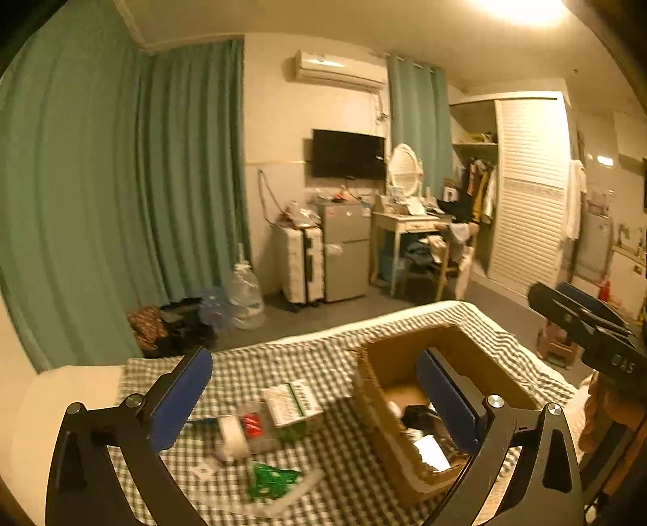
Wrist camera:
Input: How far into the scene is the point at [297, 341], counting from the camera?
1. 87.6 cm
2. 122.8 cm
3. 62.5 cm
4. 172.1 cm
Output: 3.
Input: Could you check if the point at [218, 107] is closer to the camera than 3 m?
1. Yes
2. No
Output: 1.
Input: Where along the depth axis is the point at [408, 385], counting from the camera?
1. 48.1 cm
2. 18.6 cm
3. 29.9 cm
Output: 1.
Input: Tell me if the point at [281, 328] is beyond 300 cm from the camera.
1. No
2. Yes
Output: 1.
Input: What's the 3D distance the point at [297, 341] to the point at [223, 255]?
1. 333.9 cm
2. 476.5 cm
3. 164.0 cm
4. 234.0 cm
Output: 3.
